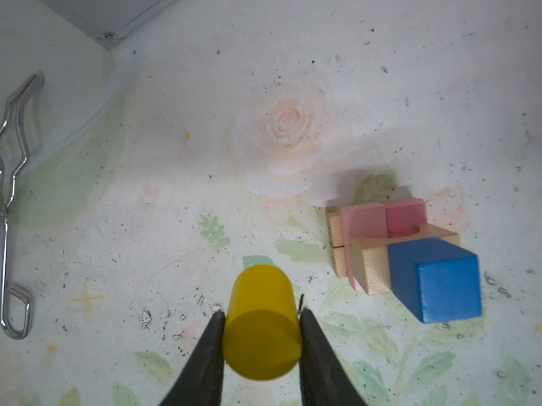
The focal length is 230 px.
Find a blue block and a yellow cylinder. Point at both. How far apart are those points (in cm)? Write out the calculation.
Blue block: pixel (434, 268), depth: about 11.2 cm
Yellow cylinder: pixel (262, 340), depth: about 8.1 cm
Gap in the image plane: about 8.5 cm
Depth gap = 11.2 - 8.1 = 3.1 cm
Straight-line distance = sqrt(gap in the image plane^2 + depth gap^2) = sqrt(8.5^2 + 3.1^2) = 9.0 cm
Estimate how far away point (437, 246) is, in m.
0.13
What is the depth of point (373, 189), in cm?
19.6
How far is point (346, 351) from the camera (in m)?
0.21
